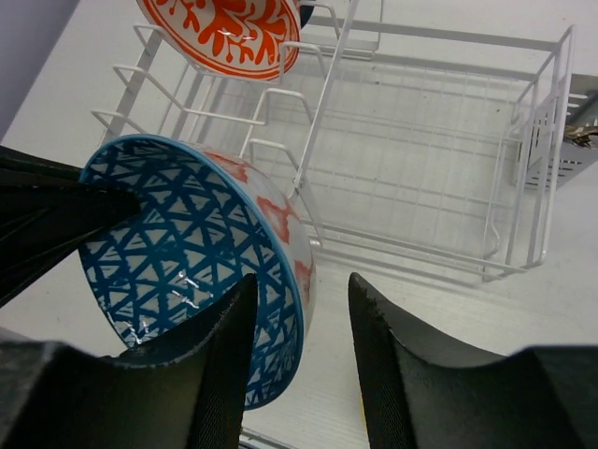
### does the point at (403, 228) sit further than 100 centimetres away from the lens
no

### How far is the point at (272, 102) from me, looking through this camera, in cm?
approximately 54.6 centimetres

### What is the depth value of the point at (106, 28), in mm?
approximately 636 millimetres

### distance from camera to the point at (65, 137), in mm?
approximately 582 millimetres

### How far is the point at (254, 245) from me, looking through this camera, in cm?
approximately 17.3 centimetres

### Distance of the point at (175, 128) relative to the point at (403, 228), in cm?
approximately 36.1 centimetres

